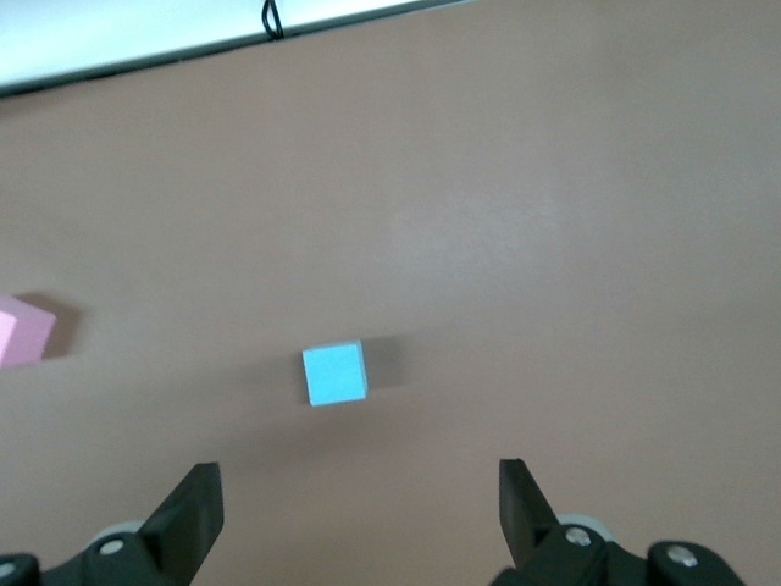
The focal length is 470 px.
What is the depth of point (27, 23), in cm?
52.9
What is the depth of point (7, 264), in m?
0.574
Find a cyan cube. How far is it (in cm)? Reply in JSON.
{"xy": [336, 372], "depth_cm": 50.6}
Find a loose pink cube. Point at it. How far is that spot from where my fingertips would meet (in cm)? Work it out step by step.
Where the fingertips would meet: pixel (362, 467), depth ≈ 16.4 cm
Loose pink cube: pixel (22, 331), depth ≈ 52.9 cm
Ahead = object depth − fingertip depth = 52.9 − 16.4 = 36.5 cm
Right of the fingertips ≈ -40.8 cm
Down from the fingertips ≈ -1.8 cm
Total distance = √(ahead² + right² + down²) = √(36.5² + (-40.8)² + (-1.8)²) = 54.8 cm
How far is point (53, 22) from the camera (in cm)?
53.2
